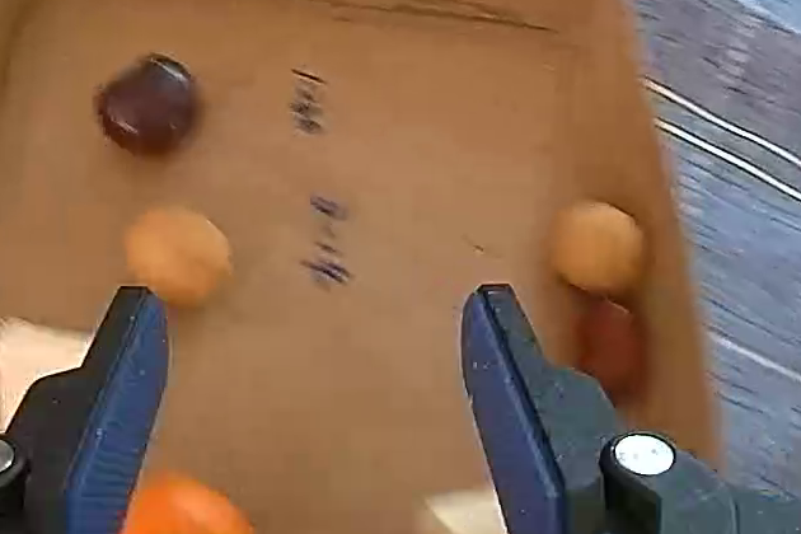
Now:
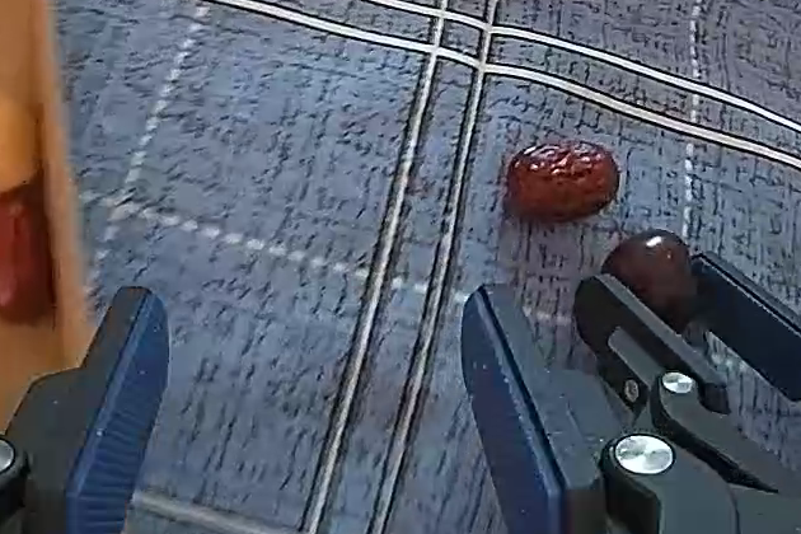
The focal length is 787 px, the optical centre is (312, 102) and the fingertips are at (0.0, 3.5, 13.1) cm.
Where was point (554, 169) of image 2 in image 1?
out of view
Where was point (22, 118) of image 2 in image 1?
[634, 234]
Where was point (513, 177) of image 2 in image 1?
out of view
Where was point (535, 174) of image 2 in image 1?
out of view
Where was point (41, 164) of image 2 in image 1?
[647, 277]
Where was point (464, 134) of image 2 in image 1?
out of view
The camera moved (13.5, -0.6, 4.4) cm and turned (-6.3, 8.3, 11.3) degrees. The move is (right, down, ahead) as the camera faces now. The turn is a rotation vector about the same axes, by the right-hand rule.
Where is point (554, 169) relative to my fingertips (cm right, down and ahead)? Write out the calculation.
Same point in image 1: out of view, so can't triangulate
Depth by eye ≈ 19.8 cm
Right of the camera ≈ 6.3 cm
Down from the camera ≈ 1.7 cm
Offset = (right, down, depth) - fingertips = (6.3, 1.7, 19.8) - (0.0, 3.5, 13.1) = (6.3, -1.8, 6.7) cm
Between the fingers? no
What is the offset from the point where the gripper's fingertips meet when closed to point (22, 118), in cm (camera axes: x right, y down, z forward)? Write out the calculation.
Same point in image 1: (634, 234)
Lens distortion: too large to triangulate
Depth by eye ≈ 18.0 cm
Right of the camera ≈ -7.0 cm
Down from the camera ≈ 0.4 cm
Offset = (right, down, depth) - fingertips = (-7.0, 0.4, 18.0) - (0.0, 3.5, 13.1) = (-7.0, -3.1, 4.9) cm
Between the fingers? no
